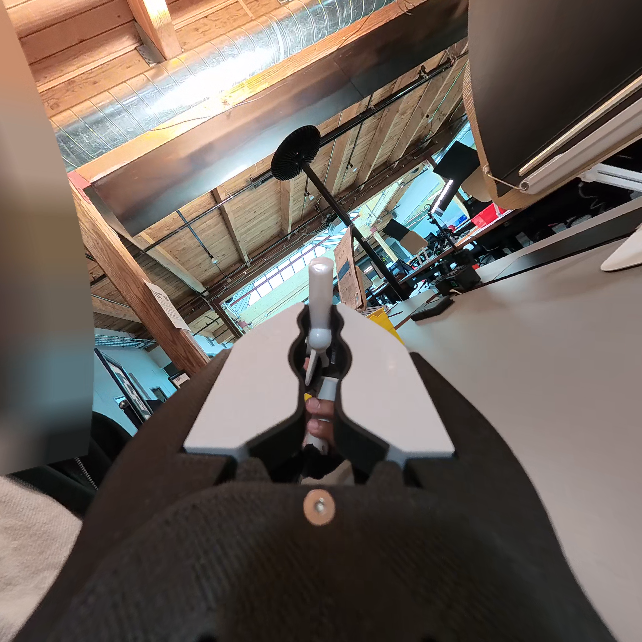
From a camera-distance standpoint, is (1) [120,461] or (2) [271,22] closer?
(1) [120,461]

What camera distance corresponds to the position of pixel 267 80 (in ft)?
7.76

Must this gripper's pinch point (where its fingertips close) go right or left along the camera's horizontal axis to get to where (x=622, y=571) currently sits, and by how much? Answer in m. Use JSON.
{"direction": "right", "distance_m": 0.125}

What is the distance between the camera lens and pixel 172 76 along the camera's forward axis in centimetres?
172.4

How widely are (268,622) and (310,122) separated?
305.7cm

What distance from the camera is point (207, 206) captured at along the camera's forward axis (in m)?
4.13

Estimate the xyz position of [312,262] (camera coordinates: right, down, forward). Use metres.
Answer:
(-0.004, -0.025, 0.117)

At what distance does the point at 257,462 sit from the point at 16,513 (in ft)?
0.94

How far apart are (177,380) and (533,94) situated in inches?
72.82

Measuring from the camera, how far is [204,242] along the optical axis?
4957 millimetres

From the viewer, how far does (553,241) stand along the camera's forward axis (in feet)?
1.84

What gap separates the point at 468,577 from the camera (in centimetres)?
4.3

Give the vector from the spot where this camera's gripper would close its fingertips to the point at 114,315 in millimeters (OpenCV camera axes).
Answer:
(-3365, -88, 4237)

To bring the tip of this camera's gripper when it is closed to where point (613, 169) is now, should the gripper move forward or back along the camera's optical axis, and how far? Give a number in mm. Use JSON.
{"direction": "forward", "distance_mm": 160}

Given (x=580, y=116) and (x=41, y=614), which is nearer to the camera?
(x=41, y=614)

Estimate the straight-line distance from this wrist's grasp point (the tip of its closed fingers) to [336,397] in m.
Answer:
0.07

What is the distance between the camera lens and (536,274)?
0.46 metres

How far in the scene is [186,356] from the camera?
186.7cm

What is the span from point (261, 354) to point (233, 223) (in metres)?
5.00

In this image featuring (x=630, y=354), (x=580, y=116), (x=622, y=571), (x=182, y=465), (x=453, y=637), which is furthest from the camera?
(x=580, y=116)

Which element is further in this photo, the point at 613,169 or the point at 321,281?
the point at 613,169

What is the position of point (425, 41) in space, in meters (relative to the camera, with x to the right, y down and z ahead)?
(1.058, -2.842, 2.737)

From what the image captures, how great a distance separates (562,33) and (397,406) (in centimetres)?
41.0

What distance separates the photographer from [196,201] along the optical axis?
12.687 ft

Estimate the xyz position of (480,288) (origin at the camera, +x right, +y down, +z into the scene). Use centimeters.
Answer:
(37.3, -7.7, 63.0)

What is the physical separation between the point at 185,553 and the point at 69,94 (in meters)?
3.08

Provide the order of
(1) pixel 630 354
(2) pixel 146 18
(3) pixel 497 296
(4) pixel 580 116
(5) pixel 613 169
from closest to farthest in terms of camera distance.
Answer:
(1) pixel 630 354 → (4) pixel 580 116 → (5) pixel 613 169 → (3) pixel 497 296 → (2) pixel 146 18
